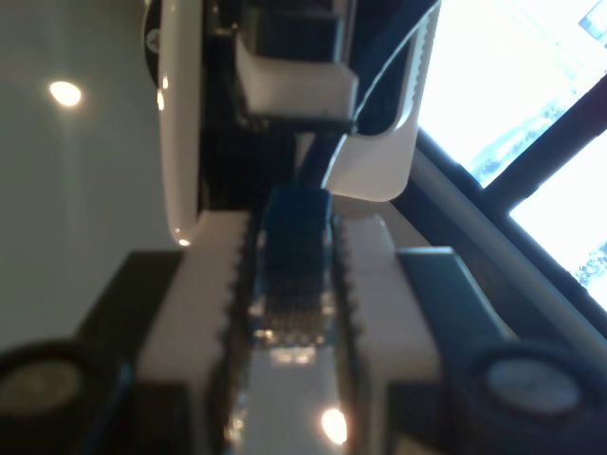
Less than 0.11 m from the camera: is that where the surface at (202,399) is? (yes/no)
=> yes
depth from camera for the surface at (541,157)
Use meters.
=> 2.358
